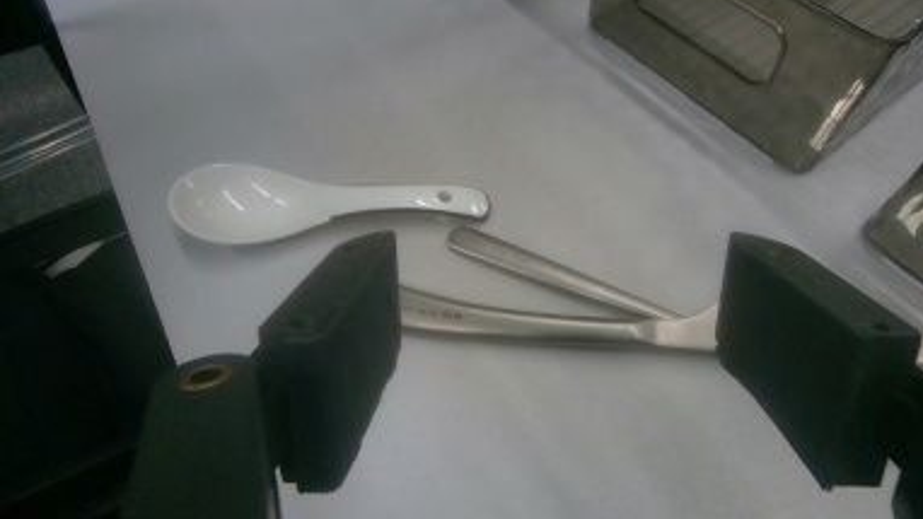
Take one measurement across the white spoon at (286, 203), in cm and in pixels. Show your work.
Actual span ≈ 13.3 cm
Opposite edges: (170, 203), (486, 203)
Span in pixels = 486 - 170 = 316 px
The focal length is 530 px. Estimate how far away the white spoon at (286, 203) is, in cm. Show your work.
Depth = focal length × actual span / span in pixels = 530 × 13.3 / 316 = 22.3 cm
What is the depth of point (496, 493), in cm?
17.8
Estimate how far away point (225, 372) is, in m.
0.065
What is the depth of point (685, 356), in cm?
20.3
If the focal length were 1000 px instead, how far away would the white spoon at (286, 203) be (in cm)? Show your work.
Depth = focal length × actual span / span in pixels = 1000 × 13.3 / 316 = 42.1 cm
